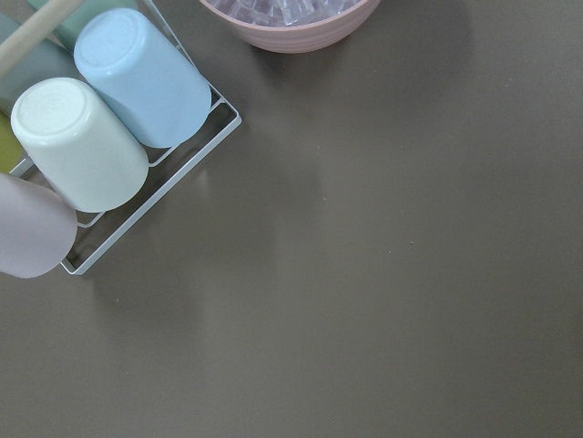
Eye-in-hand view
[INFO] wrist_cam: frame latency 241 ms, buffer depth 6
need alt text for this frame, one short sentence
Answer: Pastel cups in a wire rack and a bowl of clear pieces on a plain grey-brown surface.
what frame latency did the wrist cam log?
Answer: The wrist cam logged a frame latency of 241 ms.
What is the depth value of the pink bowl at <291, 19>? Tell me briefly.
Answer: The camera is 0.366 meters from the pink bowl at <291, 19>.
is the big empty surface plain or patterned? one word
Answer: Plain
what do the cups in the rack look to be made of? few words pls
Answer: Plastic, by the look of it
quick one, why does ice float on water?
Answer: Ice is less dense than liquid water, so it floats.
